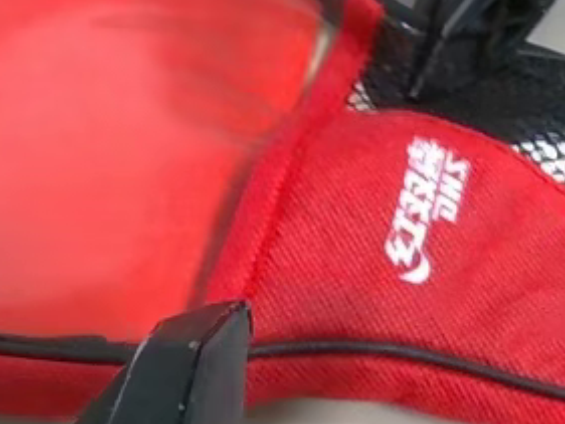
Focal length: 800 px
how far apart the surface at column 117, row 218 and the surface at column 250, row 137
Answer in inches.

I get 1.6 inches.

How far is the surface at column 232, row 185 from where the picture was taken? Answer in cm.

About 19.5 centimeters.

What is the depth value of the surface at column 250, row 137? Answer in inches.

The depth is 8.1 inches.

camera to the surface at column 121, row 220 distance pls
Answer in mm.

About 187 millimeters.

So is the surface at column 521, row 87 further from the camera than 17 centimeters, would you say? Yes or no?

yes

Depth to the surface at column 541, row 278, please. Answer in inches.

Roughly 7.6 inches.

